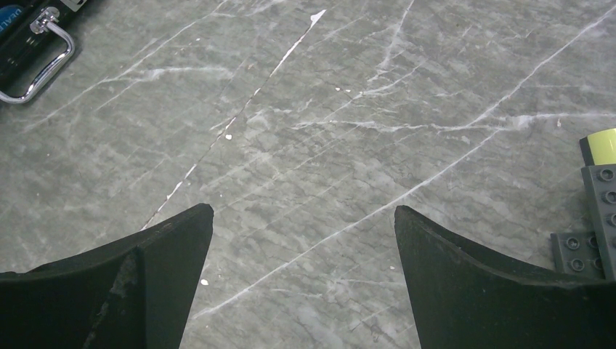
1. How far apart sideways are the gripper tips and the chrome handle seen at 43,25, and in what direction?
Left by 11.7 in.
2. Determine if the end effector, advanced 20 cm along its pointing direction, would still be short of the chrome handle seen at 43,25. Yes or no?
Yes.
